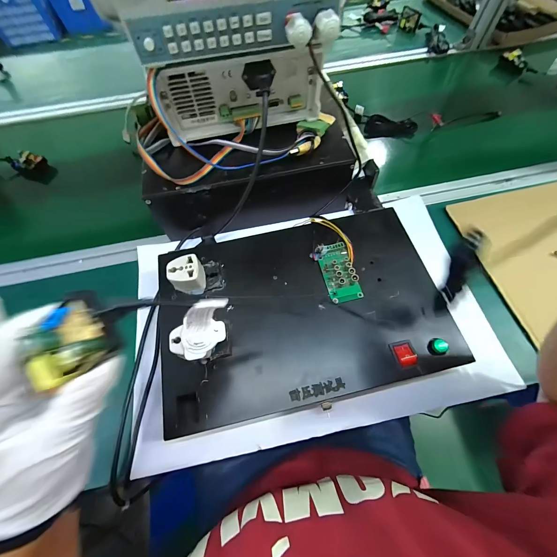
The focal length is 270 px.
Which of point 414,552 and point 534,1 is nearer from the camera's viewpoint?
point 414,552

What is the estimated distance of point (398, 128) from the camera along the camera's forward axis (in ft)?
1.838

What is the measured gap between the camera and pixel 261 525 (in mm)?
237

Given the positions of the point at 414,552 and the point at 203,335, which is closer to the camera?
the point at 414,552

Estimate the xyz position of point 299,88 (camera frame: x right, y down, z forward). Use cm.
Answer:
(2.9, -26.2, 36.6)

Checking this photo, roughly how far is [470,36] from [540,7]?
0.286m

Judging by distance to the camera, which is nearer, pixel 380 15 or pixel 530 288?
pixel 530 288

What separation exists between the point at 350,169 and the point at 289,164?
0.094m

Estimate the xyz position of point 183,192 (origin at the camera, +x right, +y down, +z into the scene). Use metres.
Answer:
(-0.129, -0.117, 0.359)

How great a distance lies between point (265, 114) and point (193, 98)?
0.335ft

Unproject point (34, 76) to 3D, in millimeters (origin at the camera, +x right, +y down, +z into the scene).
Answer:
(-706, -586, 768)

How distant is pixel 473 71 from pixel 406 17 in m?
0.239

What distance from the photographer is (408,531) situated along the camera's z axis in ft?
0.681

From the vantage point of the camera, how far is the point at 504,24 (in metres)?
0.708

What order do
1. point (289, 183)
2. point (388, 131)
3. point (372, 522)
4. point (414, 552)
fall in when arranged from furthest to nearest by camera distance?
point (388, 131), point (289, 183), point (372, 522), point (414, 552)

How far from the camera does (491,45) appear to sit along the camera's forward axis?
0.684 meters

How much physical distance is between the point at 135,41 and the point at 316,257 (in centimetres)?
29.1

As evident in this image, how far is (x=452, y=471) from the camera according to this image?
0.520 meters

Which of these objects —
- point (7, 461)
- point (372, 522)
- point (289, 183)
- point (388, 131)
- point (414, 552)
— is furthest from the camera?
point (388, 131)

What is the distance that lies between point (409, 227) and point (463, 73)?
0.641 m

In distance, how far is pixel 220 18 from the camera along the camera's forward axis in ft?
0.832

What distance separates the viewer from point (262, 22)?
262 mm

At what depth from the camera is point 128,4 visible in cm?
23.1
